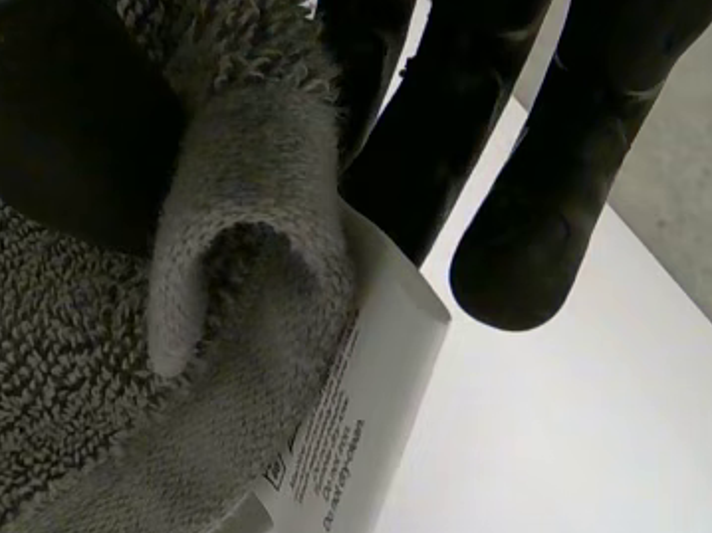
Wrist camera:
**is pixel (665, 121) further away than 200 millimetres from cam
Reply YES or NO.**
YES

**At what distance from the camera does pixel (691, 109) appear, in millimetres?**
Somewhere near 559 millimetres.

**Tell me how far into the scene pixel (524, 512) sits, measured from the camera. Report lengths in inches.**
11.8 inches or so.

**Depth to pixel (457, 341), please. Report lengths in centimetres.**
I'd estimate 34.5 centimetres.

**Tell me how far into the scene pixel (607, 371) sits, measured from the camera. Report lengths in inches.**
Maybe 16.7 inches.

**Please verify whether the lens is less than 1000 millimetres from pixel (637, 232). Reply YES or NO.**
YES

